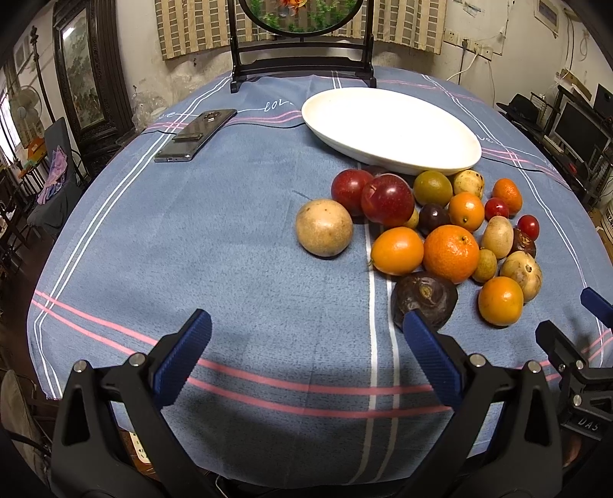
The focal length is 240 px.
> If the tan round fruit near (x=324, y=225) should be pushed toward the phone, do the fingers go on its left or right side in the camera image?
right
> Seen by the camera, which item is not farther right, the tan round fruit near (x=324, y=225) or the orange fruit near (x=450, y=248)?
the tan round fruit
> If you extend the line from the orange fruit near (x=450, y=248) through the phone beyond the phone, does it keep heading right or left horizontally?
left
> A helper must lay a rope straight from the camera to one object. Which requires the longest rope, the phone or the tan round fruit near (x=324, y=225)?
the phone
